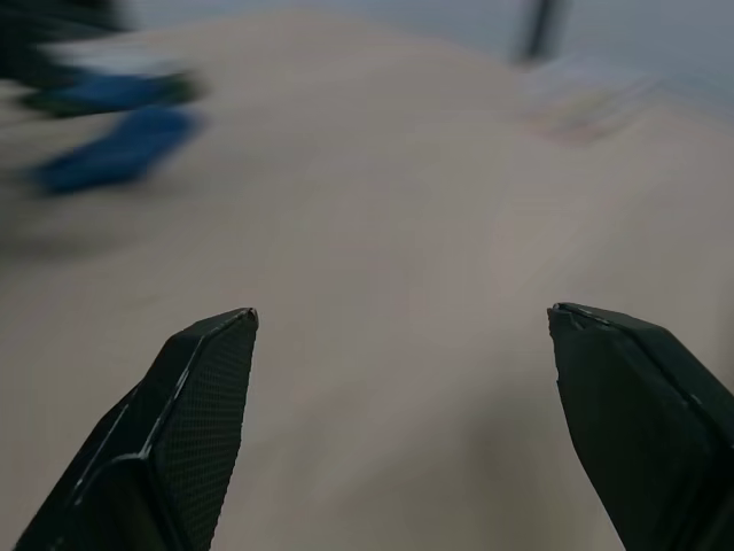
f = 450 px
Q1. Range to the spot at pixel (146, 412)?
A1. It's 61 mm away.

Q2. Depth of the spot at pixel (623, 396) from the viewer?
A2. It's 70 mm away.

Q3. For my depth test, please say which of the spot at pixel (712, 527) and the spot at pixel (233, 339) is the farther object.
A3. The spot at pixel (233, 339) is further away.

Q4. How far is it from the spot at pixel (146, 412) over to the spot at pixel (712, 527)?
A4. roughly 76 mm

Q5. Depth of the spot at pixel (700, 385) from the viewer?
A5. The spot at pixel (700, 385) sits about 62 mm away.

